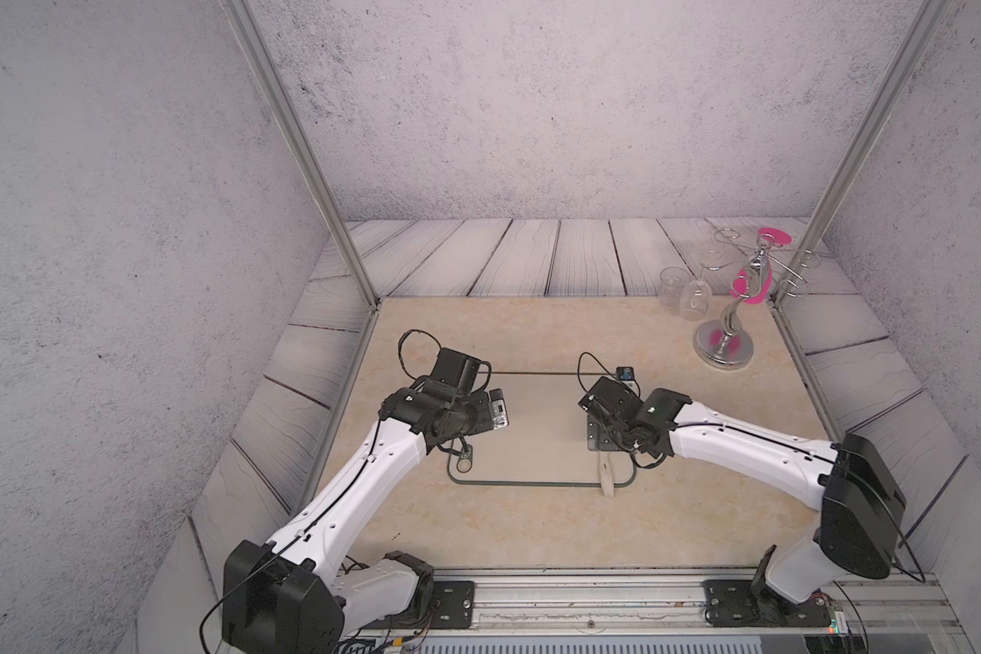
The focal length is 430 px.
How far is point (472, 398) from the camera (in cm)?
73.3
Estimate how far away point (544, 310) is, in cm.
122.0
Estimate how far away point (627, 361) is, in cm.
109.5
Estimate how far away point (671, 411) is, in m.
0.57
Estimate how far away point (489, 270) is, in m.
1.20
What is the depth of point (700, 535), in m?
0.83
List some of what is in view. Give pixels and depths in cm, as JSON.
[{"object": "clear drinking glass", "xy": [670, 279], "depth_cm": 121.9}, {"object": "chrome pink glass holder stand", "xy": [717, 344], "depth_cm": 111.8}, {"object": "clear wine glass", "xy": [695, 297], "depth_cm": 103.7}]
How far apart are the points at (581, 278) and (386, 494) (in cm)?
84.5
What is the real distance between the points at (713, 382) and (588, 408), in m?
0.52
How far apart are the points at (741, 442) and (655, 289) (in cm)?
79.0
